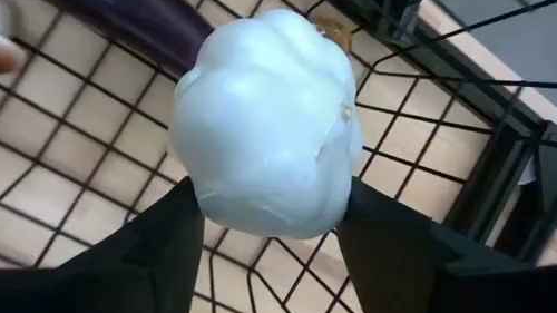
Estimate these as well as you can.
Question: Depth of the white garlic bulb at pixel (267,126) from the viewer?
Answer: It's about 0.079 m away.

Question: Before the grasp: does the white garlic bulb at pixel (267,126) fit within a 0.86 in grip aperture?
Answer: No

